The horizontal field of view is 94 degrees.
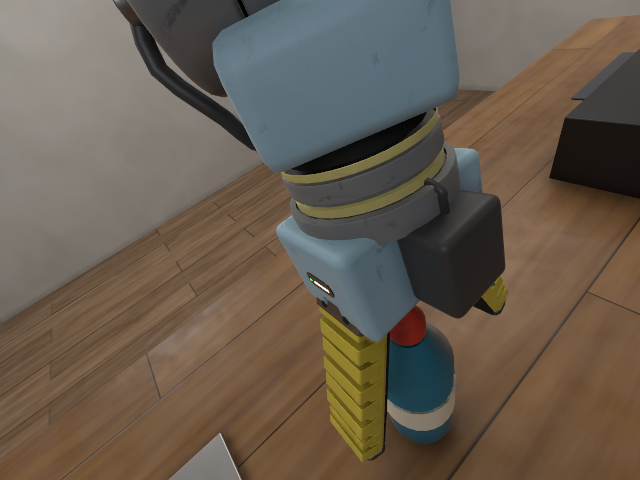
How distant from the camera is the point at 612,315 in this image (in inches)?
12.26

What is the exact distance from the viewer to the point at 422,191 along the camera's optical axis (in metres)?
0.098

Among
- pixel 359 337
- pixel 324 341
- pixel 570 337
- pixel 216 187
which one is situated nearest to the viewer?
pixel 359 337

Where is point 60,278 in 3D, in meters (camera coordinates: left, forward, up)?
(1.746, 2.024, -0.259)

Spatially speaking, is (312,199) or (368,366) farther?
(368,366)

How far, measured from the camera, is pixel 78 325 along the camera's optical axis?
1.697 meters

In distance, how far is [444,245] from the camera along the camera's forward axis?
91 millimetres

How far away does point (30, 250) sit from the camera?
6.127 feet

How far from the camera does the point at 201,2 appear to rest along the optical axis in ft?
0.225

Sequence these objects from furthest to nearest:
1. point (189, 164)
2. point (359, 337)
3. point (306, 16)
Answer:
point (189, 164) → point (359, 337) → point (306, 16)

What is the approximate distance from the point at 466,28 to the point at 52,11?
2.591m

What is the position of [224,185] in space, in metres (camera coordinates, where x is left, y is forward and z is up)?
(0.782, 2.462, 0.446)

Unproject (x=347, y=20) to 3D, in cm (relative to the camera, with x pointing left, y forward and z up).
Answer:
(-0.6, 6.8, 5.0)

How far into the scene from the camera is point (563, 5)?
1.778 metres

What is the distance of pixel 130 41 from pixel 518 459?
239.3 cm

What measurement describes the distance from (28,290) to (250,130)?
265.9cm

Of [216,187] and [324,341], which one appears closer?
[324,341]

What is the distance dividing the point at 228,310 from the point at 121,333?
1.452 metres

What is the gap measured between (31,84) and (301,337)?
2.145 m

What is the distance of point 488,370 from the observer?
0.306m

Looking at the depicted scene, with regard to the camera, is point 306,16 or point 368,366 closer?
point 306,16

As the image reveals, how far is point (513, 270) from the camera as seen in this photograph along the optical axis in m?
0.380

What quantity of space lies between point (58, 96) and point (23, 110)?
18.1 cm
